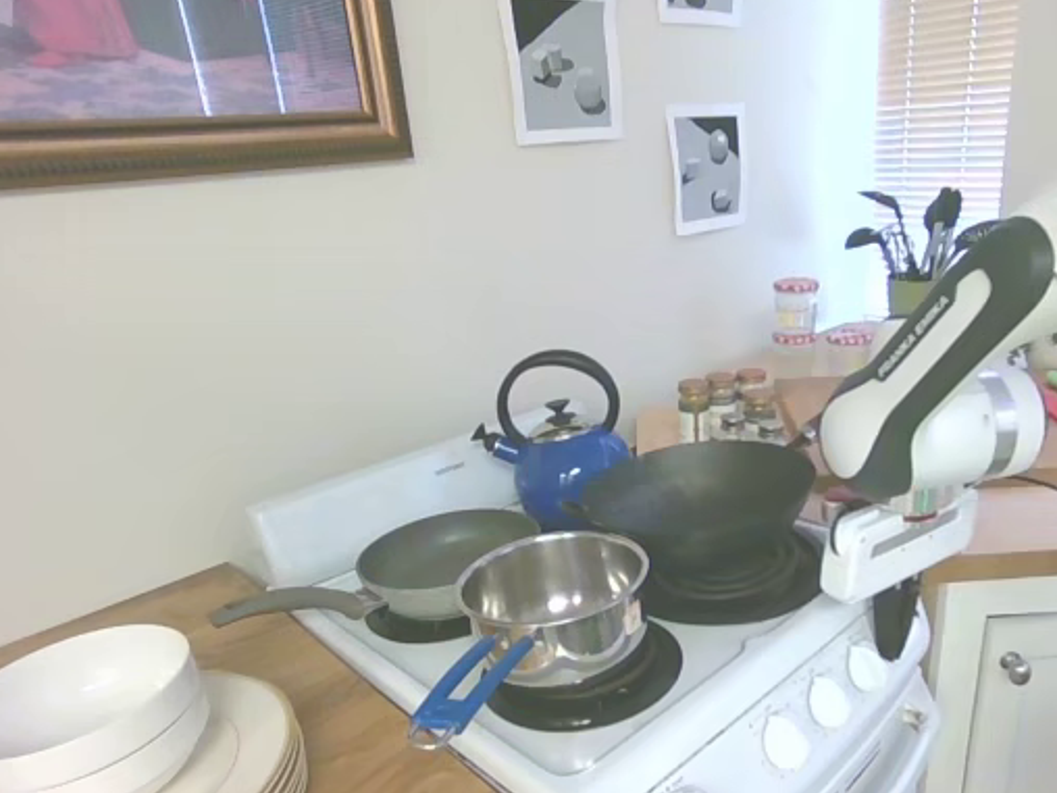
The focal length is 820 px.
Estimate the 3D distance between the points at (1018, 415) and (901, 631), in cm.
28.4
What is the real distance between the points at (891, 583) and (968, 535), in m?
0.113
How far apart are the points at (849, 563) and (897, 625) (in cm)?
13.1
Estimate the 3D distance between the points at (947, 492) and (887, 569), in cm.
9.0
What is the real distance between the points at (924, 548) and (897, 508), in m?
0.076
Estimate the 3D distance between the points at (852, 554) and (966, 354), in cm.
25.3
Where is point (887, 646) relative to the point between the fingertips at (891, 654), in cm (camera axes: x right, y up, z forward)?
-0.8, 1.1, -1.2
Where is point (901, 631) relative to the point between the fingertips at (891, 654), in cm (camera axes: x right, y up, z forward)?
0.4, 2.7, -2.0
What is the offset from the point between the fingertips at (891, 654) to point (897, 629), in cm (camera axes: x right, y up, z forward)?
-0.2, 3.1, -2.5
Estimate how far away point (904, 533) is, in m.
0.772
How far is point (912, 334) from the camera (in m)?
0.565
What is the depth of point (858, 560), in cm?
73.4
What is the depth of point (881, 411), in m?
0.597
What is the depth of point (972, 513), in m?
0.824
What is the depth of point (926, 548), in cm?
79.6
